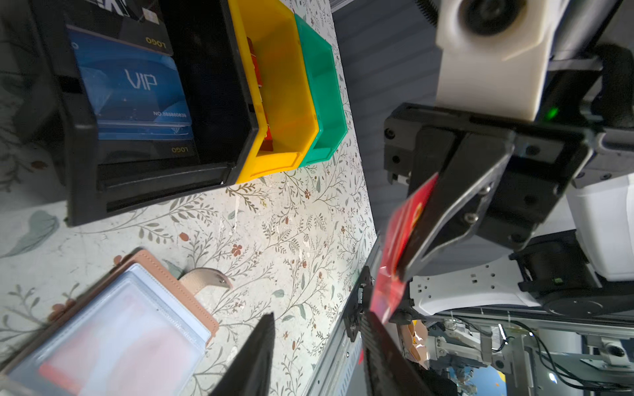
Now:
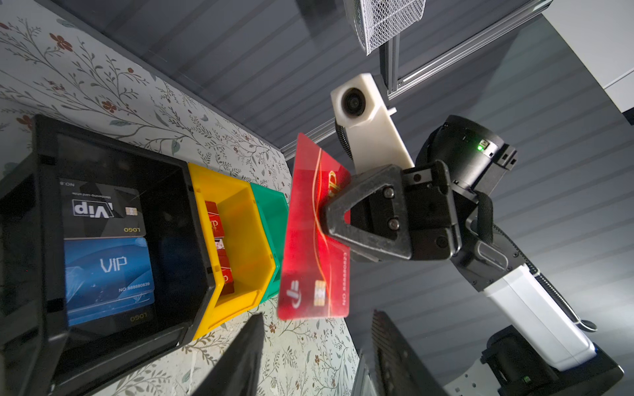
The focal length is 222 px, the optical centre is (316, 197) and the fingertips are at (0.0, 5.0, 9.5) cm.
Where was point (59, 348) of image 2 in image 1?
[96, 147]
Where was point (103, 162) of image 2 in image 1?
out of view
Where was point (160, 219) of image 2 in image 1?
[187, 41]
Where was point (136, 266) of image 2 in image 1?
[168, 92]
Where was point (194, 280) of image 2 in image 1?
[234, 121]
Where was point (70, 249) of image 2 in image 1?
[83, 43]
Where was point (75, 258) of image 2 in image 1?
[93, 59]
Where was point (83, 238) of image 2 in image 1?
[96, 34]
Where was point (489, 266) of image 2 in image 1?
[622, 158]
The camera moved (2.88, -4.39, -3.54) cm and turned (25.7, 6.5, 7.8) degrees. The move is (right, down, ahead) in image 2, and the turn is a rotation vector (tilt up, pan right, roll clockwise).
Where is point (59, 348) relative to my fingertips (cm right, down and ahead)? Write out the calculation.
Match in image 1: (96, 147)
Lens distortion: small, but non-square pixels can throw off triangulation
Depth ≈ 12.3 cm
Right of the camera ≈ -14.3 cm
Down from the camera ≈ 7.8 cm
From the fingertips = (right, down, depth) − fingertips = (-14.3, 7.8, 12.3) − (0.0, 5.0, 9.5) = (-14.3, 2.8, 2.8) cm
Between the fingers? no
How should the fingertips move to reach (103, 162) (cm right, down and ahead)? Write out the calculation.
Match in image 1: out of view, so can't triangulate
Depth ≈ 20.4 cm
Right of the camera ≈ -19.6 cm
Down from the camera ≈ -3.0 cm
From the fingertips = (right, down, depth) − fingertips = (-19.6, -3.0, 20.4) − (0.0, 5.0, 9.5) = (-19.6, -8.0, 10.9) cm
Between the fingers? no
